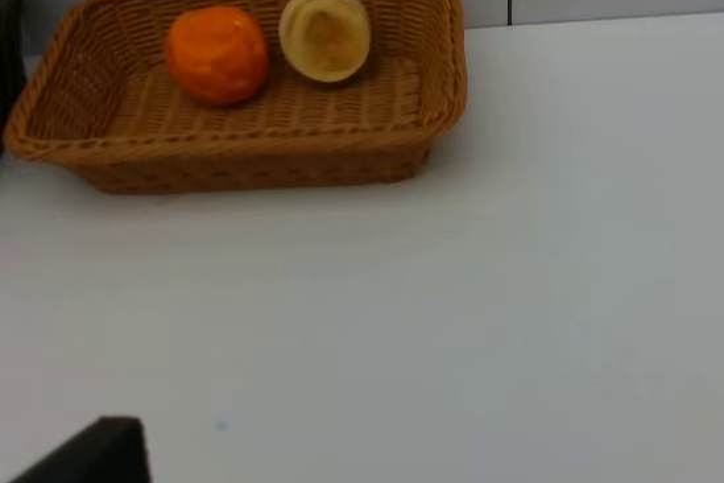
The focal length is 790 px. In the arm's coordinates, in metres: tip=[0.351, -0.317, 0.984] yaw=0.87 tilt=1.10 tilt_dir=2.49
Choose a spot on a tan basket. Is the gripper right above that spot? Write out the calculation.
Tan basket: at (238, 169)
Going straight down, the gripper lands: below the picture
Error right in the picture: about -0.142 m
Error up in the picture: about 0.316 m
Picture right, in the arm's axes = (cos(yaw), sin(yaw)) = (cos(0.87), sin(0.87)) = (0.645, 0.764)
Picture up, in the arm's axes = (-sin(yaw), cos(yaw)) = (-0.764, 0.645)
Move = error right * picture right + error up * picture up = -0.142 * (0.645, 0.764) + 0.316 * (-0.764, 0.645) = (-0.333, 0.095) m
Goal = tip + move = (0.351, -0.317) + (-0.333, 0.095) = (0.018, -0.222) m
Length of the move = sqrt((-0.333)^2 + 0.095^2) = 0.346 m
Lined up (within 0.02 m)? 0.346 >= 0.02, so no
